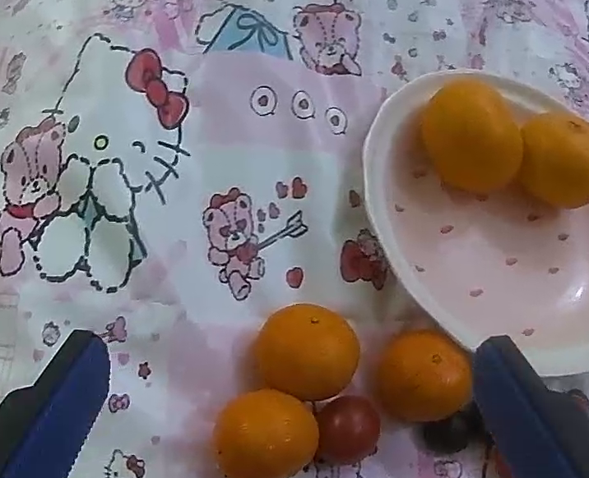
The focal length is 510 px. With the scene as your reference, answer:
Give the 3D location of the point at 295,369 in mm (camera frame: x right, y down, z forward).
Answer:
(1, 53, 202)

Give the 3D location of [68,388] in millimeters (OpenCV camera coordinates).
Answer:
(-44, 30, 90)

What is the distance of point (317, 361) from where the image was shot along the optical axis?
0.667 feet

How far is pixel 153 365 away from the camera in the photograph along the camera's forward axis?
0.21m

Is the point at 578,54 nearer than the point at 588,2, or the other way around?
the point at 578,54

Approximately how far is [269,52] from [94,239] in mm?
148

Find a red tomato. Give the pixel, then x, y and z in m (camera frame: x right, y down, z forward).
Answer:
(347, 428), at (0.022, 0.080, 0.203)

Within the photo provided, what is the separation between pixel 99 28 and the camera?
0.25 meters

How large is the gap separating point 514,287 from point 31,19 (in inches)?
12.99

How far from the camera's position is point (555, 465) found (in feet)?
0.23

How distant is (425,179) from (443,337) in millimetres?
101

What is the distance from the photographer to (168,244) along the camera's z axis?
226 millimetres

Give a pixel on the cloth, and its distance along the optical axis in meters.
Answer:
(205,21), 0.282 meters

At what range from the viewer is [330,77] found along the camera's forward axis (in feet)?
0.94

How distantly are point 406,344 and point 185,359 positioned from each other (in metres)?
0.10

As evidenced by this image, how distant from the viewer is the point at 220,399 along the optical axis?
0.696 feet

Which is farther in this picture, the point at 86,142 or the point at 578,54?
the point at 578,54

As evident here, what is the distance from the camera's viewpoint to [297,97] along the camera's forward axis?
0.895ft

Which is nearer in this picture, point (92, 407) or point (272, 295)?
point (92, 407)

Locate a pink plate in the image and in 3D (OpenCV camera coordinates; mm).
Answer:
(549, 283), at (149, 28, 270)
